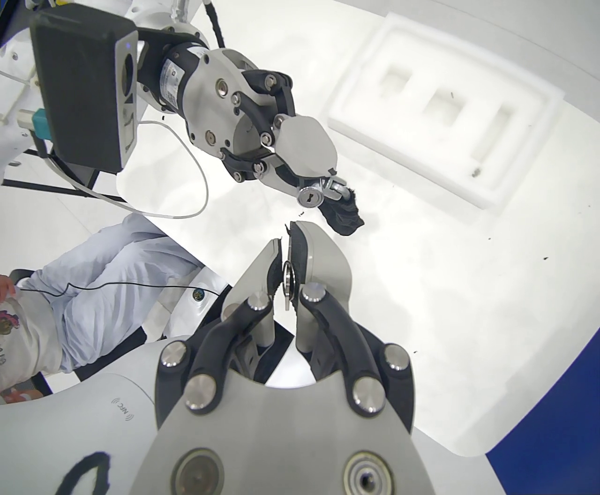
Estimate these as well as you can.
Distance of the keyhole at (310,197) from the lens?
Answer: 0.163 meters
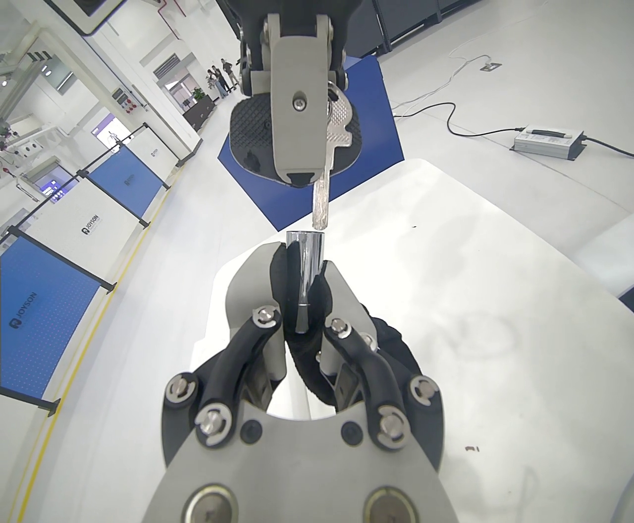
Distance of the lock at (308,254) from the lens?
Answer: 0.112 meters
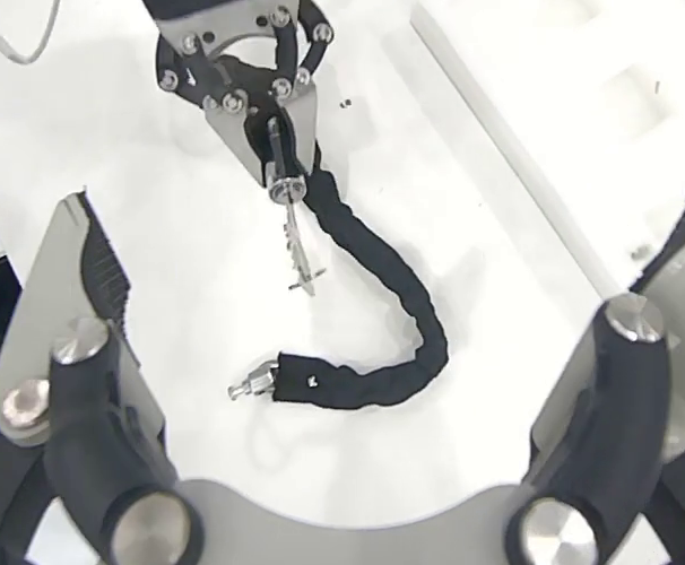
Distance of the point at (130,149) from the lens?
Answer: 0.435 meters
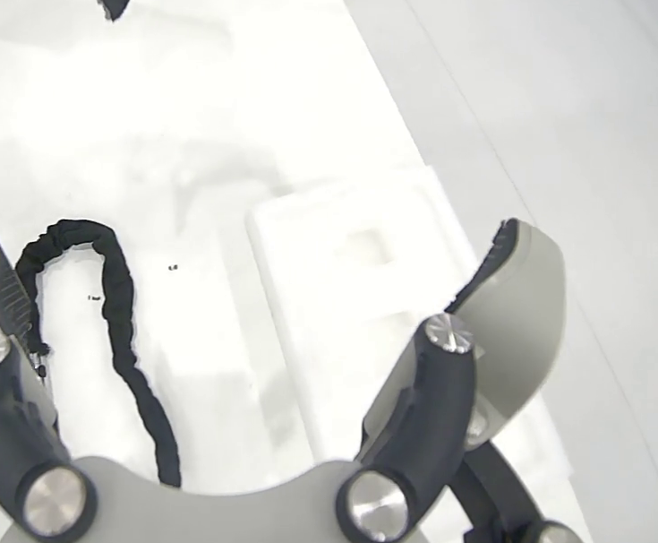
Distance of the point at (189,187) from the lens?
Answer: 0.439 meters
